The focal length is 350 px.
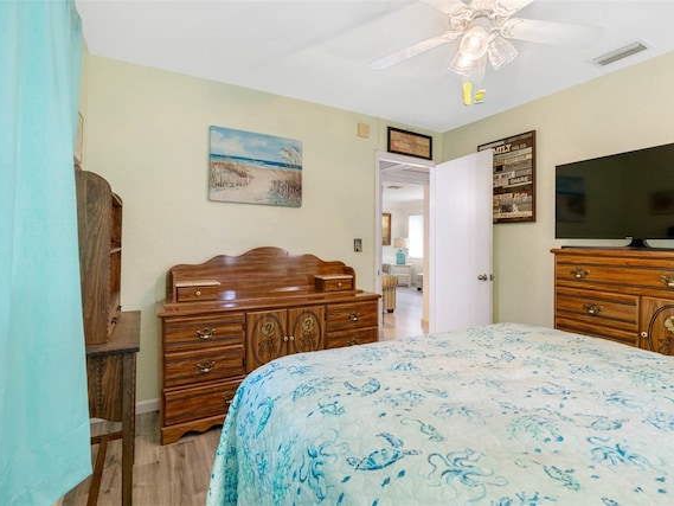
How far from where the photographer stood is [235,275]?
9.15 feet

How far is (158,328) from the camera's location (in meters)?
2.59

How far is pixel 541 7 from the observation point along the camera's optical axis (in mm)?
1811

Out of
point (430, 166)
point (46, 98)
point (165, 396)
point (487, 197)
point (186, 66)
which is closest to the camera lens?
point (46, 98)

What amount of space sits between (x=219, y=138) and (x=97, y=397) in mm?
1998

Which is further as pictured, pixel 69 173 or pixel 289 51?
pixel 289 51

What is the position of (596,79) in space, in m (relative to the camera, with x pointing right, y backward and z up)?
(1.99, -2.57, 1.32)

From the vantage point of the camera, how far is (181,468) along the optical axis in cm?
195

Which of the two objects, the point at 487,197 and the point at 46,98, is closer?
the point at 46,98

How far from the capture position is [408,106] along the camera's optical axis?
3.21 meters

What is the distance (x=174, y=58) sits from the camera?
2481 millimetres

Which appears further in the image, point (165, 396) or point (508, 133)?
point (508, 133)

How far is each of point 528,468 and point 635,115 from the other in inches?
111

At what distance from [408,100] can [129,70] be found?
2166 mm

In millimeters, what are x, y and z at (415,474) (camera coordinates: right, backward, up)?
(149, -651, -418)

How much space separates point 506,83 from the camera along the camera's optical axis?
272 centimetres

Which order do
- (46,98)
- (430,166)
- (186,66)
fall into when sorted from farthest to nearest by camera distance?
1. (430,166)
2. (186,66)
3. (46,98)

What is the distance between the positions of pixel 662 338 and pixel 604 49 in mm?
1844

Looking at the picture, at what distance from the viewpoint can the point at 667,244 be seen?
2.19 meters

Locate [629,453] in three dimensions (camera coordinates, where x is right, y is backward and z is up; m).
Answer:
(0.60, -0.69, -0.41)

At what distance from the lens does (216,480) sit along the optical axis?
4.03 feet

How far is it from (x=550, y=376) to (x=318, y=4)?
2.06 meters

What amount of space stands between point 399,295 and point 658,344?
6477 millimetres
